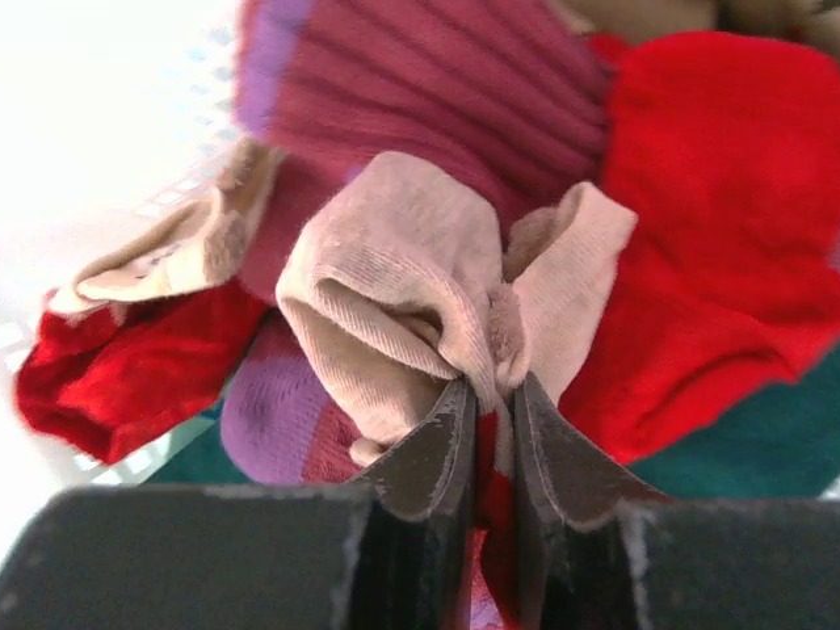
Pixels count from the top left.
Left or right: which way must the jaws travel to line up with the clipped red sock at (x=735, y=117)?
Right

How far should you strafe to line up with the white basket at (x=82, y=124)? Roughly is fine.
13 centimeters to the left

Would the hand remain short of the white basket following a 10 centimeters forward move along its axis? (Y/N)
N

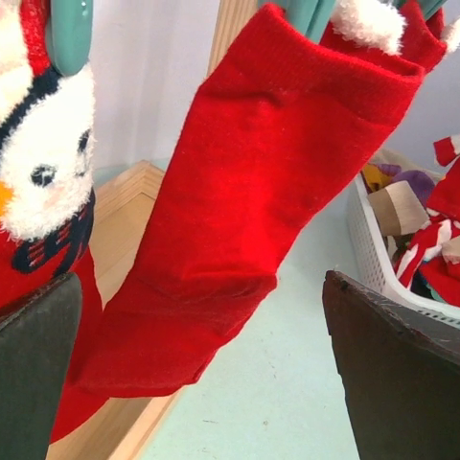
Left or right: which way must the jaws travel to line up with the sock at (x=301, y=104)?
Right

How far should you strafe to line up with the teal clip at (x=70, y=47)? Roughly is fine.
3 centimeters to the left

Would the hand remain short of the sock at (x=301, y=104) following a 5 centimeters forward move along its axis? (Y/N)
N

